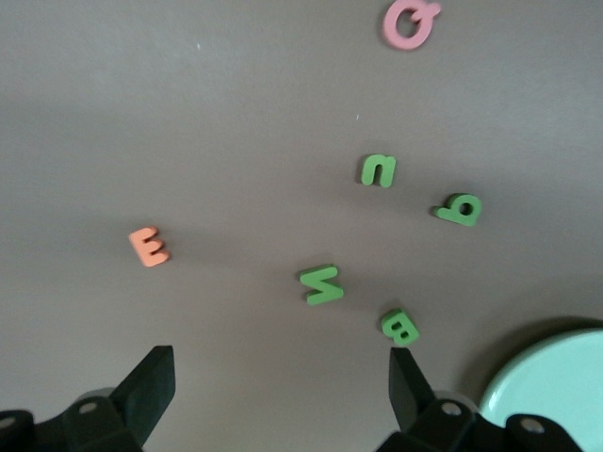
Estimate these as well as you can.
Which direction, right or left, would the pink letter at pixel x=147, y=247 need to go to end up on the other side of the small green letter at pixel x=375, y=160 as seen by the camera?
Answer: right
Reading the image from right to left, which do you come to first, the pink letter at pixel x=147, y=247 or the small green letter at pixel x=375, y=160?
Answer: the small green letter
In a y-up frame laid over the photo, is the y component of the offset vector from the pink letter at pixel x=147, y=247 toward the small green letter at pixel x=375, y=160 positive or negative?
Answer: positive
